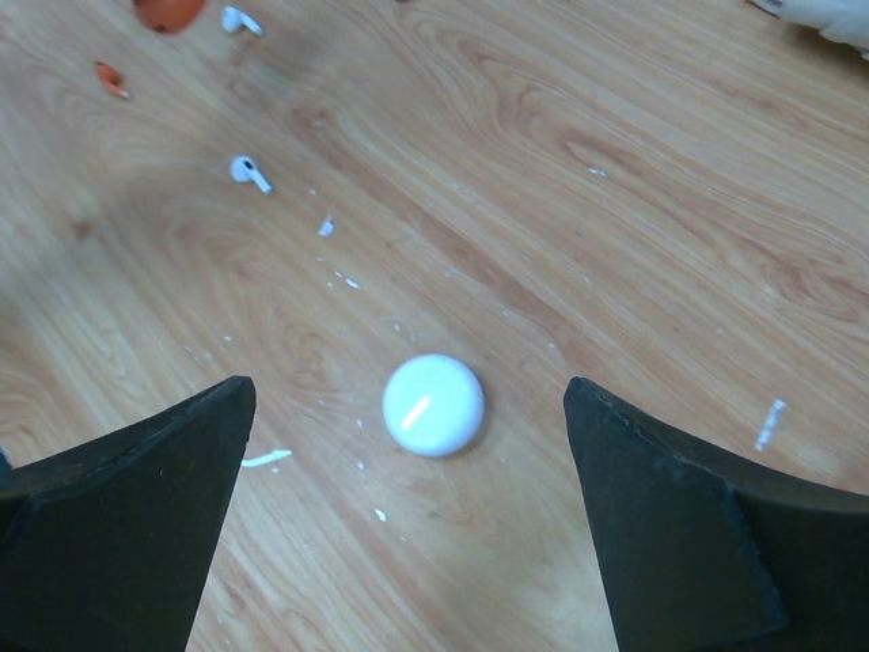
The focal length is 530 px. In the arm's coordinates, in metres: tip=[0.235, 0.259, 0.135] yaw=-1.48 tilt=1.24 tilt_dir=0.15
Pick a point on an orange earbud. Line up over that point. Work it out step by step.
Orange earbud: pixel (110, 78)
Spot straight below the gripper: (453, 444)
Gap right in the image ~ -0.249 m
Gap up in the image ~ 0.271 m
Image right, in the arm's axes = (cos(yaw), sin(yaw)) = (cos(-1.48), sin(-1.48)) = (0.091, -0.996)
Image up, in the arm's axes = (-sin(yaw), cos(yaw)) = (0.996, 0.091)
Move = gap right * image right + gap up * image up = -0.249 * (0.091, -0.996) + 0.271 * (0.996, 0.091) = (0.247, 0.273) m
Target = tip + move = (0.235, 0.259) + (0.247, 0.273) = (0.482, 0.532) m
Length of the move = sqrt(0.247**2 + 0.273**2) = 0.368 m
Already lined up (within 0.02 m)? 0.368 >= 0.02, so no
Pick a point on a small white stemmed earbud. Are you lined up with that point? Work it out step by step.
Small white stemmed earbud: pixel (242, 169)
Spot straight below the gripper: (453, 444)
Gap right in the image ~ -0.131 m
Gap up in the image ~ 0.173 m
Image right, in the arm's axes = (cos(yaw), sin(yaw)) = (cos(-1.48), sin(-1.48)) = (0.091, -0.996)
Image up, in the arm's axes = (-sin(yaw), cos(yaw)) = (0.996, 0.091)
Move = gap right * image right + gap up * image up = -0.131 * (0.091, -0.996) + 0.173 * (0.996, 0.091) = (0.160, 0.146) m
Target = tip + move = (0.235, 0.259) + (0.160, 0.146) = (0.395, 0.405) m
Length of the move = sqrt(0.160**2 + 0.146**2) = 0.217 m
Lined up (within 0.02 m)? 0.217 >= 0.02, so no
